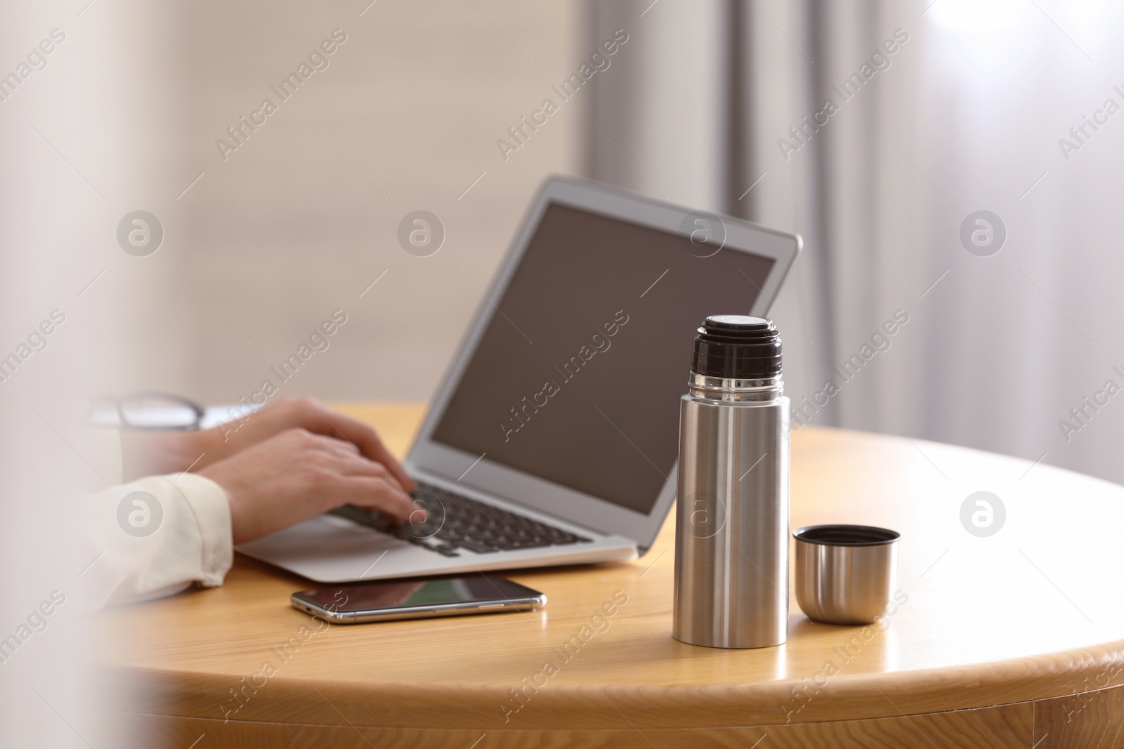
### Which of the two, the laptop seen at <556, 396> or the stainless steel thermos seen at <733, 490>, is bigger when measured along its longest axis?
The laptop

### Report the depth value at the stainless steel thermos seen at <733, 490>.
88.3 centimetres

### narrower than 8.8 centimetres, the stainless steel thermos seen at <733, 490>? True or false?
True

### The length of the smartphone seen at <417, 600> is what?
14.6 centimetres

